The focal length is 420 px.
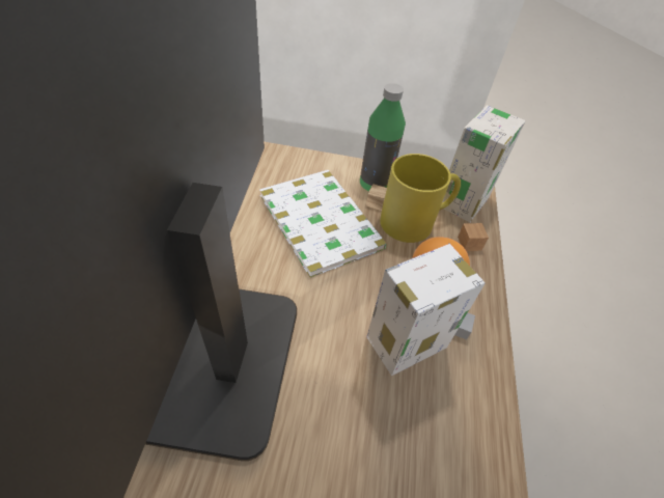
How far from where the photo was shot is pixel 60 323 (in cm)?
21.1

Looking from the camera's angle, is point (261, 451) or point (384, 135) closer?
point (261, 451)

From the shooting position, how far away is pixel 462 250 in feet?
1.98

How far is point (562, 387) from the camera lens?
4.257 feet

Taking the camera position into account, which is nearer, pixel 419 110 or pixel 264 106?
pixel 419 110

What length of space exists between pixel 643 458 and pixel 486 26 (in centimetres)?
122.2

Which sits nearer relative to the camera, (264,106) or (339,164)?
(339,164)

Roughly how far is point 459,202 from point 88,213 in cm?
62.2

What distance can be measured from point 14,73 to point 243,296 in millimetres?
459

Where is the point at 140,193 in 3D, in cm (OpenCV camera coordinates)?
(-12.2, -3.5, 27.0)

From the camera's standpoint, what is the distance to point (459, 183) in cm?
68.5

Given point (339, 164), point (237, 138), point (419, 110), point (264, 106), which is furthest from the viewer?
point (264, 106)

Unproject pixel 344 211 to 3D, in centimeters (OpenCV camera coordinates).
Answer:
(2.2, -6.5, 72.1)

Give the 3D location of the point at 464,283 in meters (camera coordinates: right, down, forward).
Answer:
(0.145, 0.038, 0.462)

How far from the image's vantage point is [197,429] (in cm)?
48.1

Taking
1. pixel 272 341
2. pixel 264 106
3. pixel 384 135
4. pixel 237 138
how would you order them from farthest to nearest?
pixel 264 106, pixel 384 135, pixel 272 341, pixel 237 138

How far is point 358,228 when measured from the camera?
0.70 meters

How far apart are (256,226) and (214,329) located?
30.4 cm

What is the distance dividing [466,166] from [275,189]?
12.72 inches

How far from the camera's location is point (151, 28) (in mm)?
254

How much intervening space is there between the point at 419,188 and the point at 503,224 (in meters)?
1.16

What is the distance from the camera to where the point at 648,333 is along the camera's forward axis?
144.9 cm

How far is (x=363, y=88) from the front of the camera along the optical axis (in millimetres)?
1101
